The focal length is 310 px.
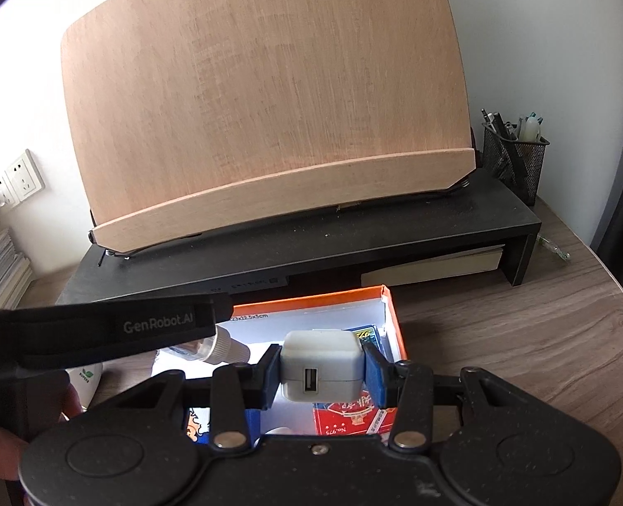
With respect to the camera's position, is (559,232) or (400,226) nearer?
(400,226)

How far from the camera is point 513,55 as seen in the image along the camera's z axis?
297 mm

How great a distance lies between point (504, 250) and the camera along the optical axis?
0.261 meters

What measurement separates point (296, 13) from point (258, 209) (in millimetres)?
179

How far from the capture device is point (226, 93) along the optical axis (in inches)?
9.15

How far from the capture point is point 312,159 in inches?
10.10

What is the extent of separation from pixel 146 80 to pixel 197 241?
0.166 m

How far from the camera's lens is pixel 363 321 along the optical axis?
0.779 ft

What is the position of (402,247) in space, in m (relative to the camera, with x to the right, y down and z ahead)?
(0.067, -0.005, 0.222)

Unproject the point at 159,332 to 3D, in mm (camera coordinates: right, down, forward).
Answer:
(-54, 27, 97)

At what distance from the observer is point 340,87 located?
231mm

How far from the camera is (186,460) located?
0.045 meters

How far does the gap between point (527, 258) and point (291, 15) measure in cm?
29.9

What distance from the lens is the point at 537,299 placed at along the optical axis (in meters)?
0.238

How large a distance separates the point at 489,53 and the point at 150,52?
15.97 inches

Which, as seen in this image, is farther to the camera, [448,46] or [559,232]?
[559,232]

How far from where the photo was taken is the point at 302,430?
190 millimetres

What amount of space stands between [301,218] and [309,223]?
1.1cm

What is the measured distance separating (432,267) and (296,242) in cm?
12.6

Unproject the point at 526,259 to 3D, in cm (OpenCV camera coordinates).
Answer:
(19.8, 0.2, 23.6)

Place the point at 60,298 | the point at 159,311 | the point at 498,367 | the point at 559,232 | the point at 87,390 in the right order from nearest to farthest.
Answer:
1. the point at 159,311
2. the point at 498,367
3. the point at 87,390
4. the point at 60,298
5. the point at 559,232

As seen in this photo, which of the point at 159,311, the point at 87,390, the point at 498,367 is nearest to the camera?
the point at 159,311

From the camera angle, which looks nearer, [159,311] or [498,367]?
[159,311]
